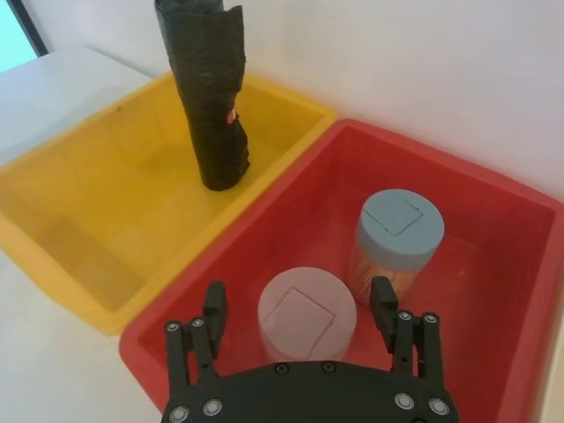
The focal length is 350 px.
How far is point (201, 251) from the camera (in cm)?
21.7
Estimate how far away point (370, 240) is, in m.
0.21
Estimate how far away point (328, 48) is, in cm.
31.4
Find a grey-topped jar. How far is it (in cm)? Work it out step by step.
Pixel: (400, 228)
Opposite edges: (356, 239), (430, 258)
Size in the image = √((430 − 356)² + (258 − 239)²) = 76 px
Actual size ≈ 4.5 cm
Distance = focal length × actual size / size in the image = 350 × 4.5 / 76 = 20.7 cm
